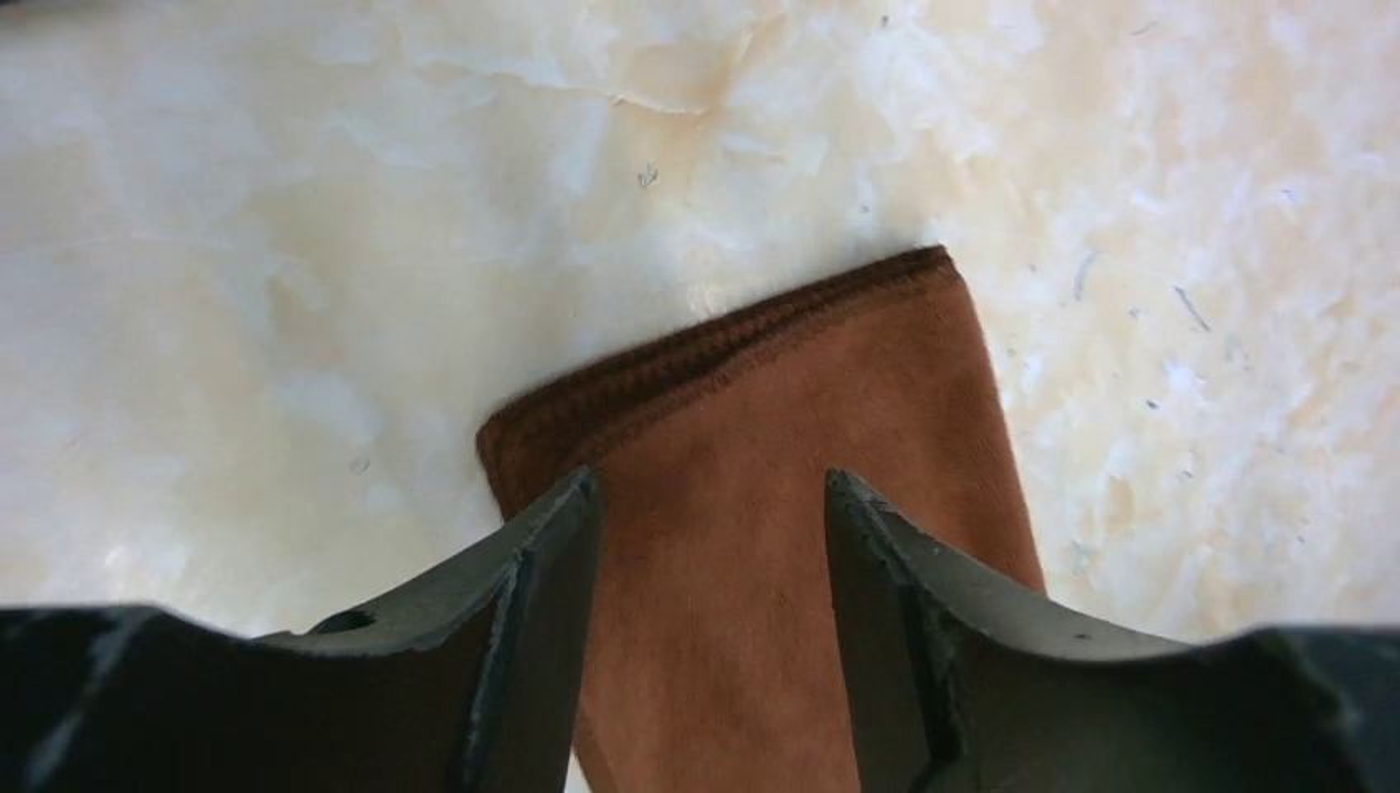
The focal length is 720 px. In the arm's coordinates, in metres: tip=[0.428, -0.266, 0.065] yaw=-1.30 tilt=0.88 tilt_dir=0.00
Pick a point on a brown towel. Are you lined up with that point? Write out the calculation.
Brown towel: at (832, 379)
Where the gripper would land if lowered vertically: (664, 465)
Error right in the picture ≈ 0.049 m
Error up in the picture ≈ 0.023 m
Picture right, in the arm's axes = (cos(yaw), sin(yaw)) = (cos(-1.30), sin(-1.30)) = (0.267, -0.964)
Picture up, in the arm's axes = (-sin(yaw), cos(yaw)) = (0.964, 0.267)
Move = error right × picture right + error up × picture up = 0.049 × (0.267, -0.964) + 0.023 × (0.964, 0.267) = (0.035, -0.041) m
New position = tip + move = (0.428, -0.266) + (0.035, -0.041) = (0.463, -0.307) m
Distance to move = √(0.035² + (-0.041)²) = 0.054 m
Lined up (within 0.02 m)? 0.054 ≥ 0.02, so no
